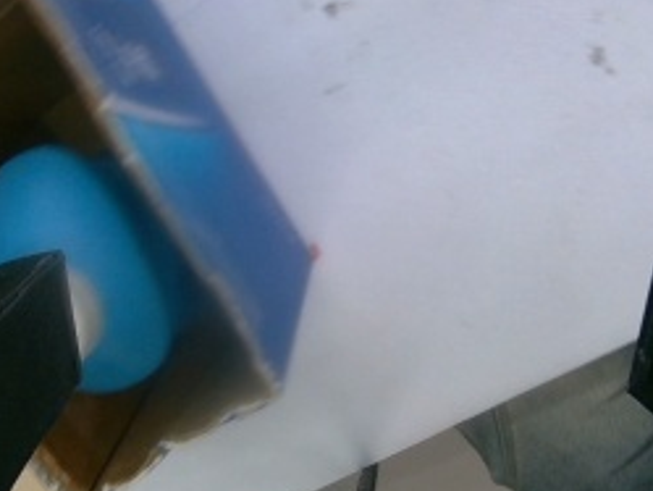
Would the spot at pixel (x=85, y=30) be farther from the viewpoint than the spot at pixel (x=549, y=321)? Write 1 for yes and 0 for no. -> 0
How far away from the viewer does the spot at pixel (x=536, y=3) sit? I need it in inches. Roughly is fine. Write numbers in words. -> Twelve inches
please estimate depth for the spot at pixel (x=161, y=471)
I need it in inches. Roughly is fine. Write numbers in words. -> Fifteen inches
What's the distance to the spot at pixel (x=507, y=337) from the camera position? I need it in inches. Roughly is fine. Write numbers in words. -> Fourteen inches
Where along the depth axis is the spot at pixel (x=342, y=263), counting from the camera? I need it in inches. Roughly is fine. Write numbers in words. -> Thirteen inches
